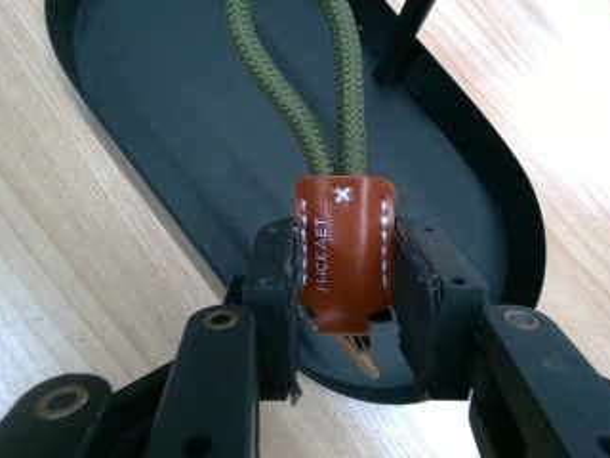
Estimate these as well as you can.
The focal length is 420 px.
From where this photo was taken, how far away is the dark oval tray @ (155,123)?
About 22.1 cm.
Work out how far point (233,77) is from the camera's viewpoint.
About 23.1 cm.
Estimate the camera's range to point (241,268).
About 21.1 cm.
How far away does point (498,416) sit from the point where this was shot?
About 6.7 cm.
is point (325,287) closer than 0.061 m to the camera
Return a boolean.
False
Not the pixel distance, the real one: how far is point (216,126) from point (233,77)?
About 3.1 cm.
